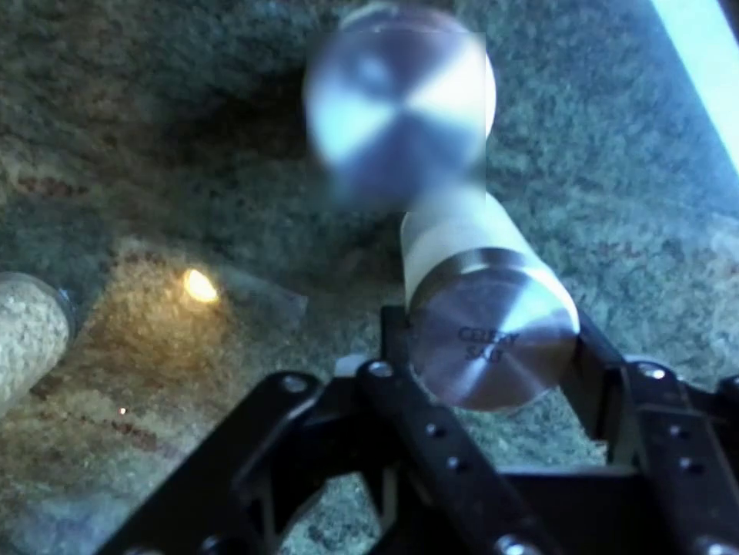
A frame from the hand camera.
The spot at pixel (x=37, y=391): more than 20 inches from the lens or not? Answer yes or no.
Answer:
No.
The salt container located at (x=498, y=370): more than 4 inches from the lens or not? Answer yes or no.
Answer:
Yes.
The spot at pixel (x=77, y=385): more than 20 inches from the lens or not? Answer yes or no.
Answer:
No.
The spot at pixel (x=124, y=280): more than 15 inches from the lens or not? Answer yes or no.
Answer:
No.
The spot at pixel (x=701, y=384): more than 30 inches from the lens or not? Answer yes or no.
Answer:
No.
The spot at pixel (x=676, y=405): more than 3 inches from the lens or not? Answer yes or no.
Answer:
Yes.
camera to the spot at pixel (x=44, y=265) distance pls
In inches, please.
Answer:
9.0 inches.
